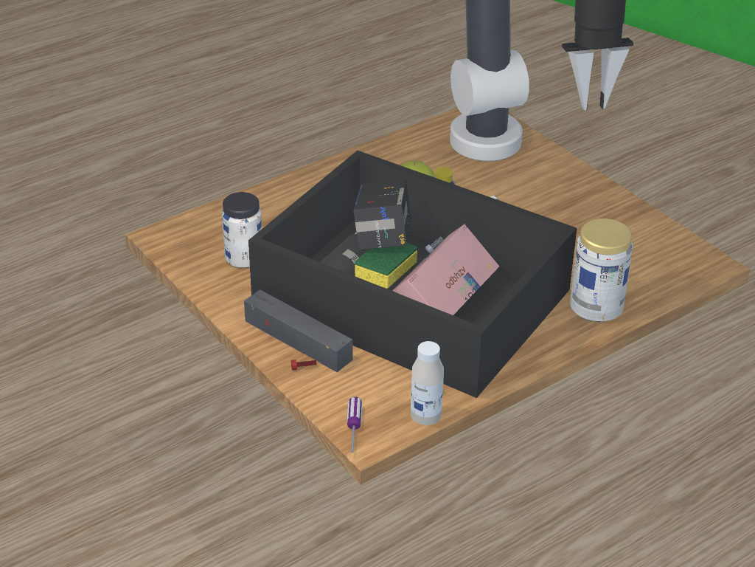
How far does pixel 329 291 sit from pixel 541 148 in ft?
2.139

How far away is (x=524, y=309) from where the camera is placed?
6.722ft

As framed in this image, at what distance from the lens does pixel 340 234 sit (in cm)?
230.9

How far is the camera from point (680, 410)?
10.576ft

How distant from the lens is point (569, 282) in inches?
86.16

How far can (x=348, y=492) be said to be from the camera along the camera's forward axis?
3007 mm

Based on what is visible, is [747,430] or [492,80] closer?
[492,80]

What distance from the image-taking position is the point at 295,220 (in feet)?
7.117

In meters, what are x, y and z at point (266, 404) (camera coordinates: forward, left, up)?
(3.225, 0.257, -0.279)

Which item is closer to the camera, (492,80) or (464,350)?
(464,350)

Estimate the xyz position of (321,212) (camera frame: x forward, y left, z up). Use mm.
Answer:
(2234, 89, 114)

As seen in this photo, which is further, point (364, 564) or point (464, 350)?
point (364, 564)

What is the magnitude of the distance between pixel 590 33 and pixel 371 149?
23.78 inches

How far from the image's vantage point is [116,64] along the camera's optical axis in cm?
447.6

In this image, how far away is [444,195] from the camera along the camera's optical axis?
222.4cm

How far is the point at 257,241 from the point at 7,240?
181.6 centimetres

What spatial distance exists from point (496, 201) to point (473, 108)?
0.301 m

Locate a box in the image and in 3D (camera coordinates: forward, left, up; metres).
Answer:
(450, 272), at (2.121, -0.110, 0.016)
